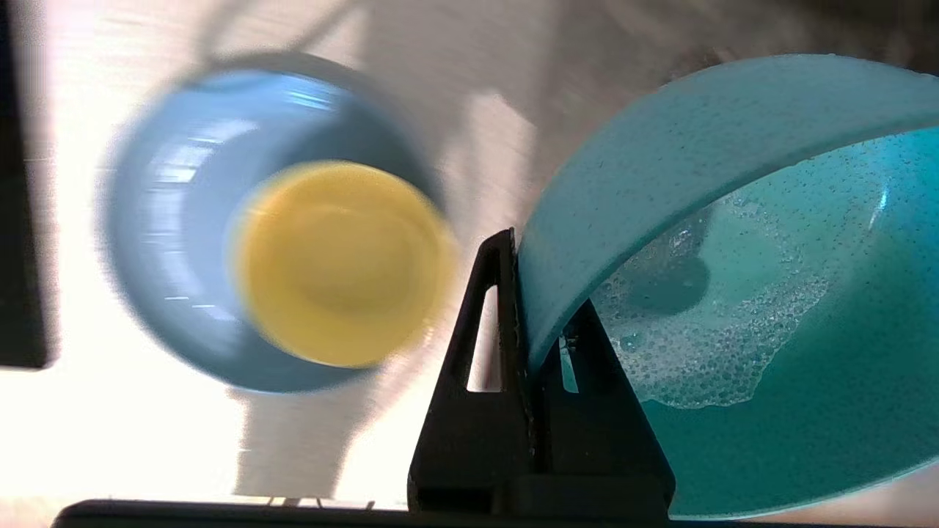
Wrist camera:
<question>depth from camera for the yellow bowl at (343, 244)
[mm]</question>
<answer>274 mm</answer>
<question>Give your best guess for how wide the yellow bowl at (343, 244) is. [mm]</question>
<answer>115 mm</answer>
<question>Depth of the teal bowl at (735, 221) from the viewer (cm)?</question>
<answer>14.5 cm</answer>
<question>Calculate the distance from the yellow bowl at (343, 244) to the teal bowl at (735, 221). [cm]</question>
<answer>20.1 cm</answer>
